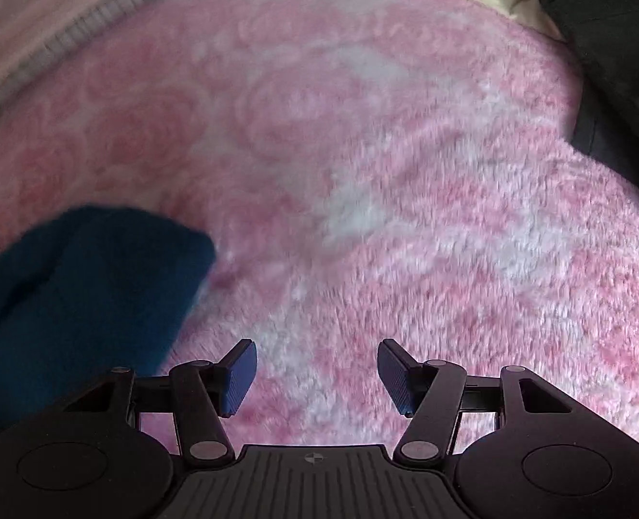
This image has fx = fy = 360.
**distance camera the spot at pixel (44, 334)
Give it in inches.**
Maybe 7.6 inches.

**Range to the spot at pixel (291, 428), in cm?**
About 17.4 centimetres.

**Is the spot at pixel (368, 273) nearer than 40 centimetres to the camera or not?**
Yes

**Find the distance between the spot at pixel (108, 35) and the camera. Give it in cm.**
Estimated at 33.4 centimetres.

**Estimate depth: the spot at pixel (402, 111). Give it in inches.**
Close to 9.7 inches.

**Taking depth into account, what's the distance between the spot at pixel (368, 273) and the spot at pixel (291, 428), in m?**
Looks like 0.095 metres.

